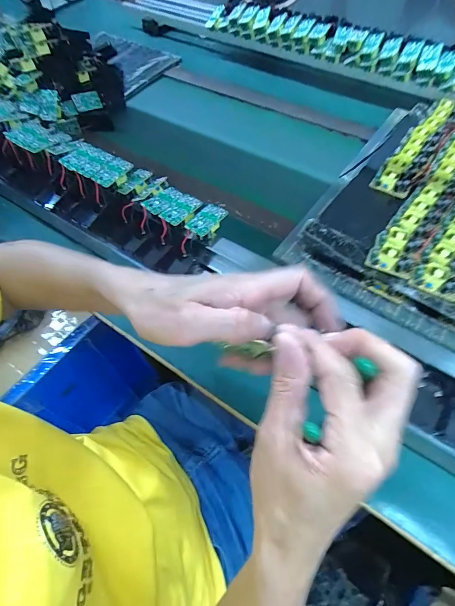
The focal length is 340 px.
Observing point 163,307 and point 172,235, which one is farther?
point 172,235

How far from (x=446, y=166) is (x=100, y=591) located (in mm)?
753

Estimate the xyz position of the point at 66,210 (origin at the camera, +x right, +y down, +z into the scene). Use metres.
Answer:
(-0.256, -0.148, 0.540)

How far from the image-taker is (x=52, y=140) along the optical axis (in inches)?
24.14

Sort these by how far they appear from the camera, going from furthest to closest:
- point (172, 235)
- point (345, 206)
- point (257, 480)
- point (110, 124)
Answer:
point (110, 124), point (345, 206), point (172, 235), point (257, 480)

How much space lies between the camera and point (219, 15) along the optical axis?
0.850 m

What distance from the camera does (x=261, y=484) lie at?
20.1cm

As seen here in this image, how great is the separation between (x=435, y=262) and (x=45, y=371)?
60.7 cm

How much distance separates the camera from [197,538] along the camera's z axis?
1.454ft

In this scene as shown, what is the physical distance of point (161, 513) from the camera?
427 millimetres

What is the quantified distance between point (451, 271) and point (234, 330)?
40.9 cm

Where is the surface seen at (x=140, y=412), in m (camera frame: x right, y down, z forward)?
(-0.148, 0.186, 0.574)

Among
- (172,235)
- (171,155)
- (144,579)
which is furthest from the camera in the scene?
(171,155)

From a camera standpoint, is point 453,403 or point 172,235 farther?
point 172,235

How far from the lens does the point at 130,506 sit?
389 mm

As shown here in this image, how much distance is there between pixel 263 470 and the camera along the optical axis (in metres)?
0.201

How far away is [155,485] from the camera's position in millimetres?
454

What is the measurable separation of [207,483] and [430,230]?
0.509 m

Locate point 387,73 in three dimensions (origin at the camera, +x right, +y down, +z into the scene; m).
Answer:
(0.347, -0.499, 0.735)

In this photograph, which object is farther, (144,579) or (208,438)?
(208,438)

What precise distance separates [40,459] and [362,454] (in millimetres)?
307

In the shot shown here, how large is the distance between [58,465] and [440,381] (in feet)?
1.386

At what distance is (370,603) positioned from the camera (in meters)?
0.659
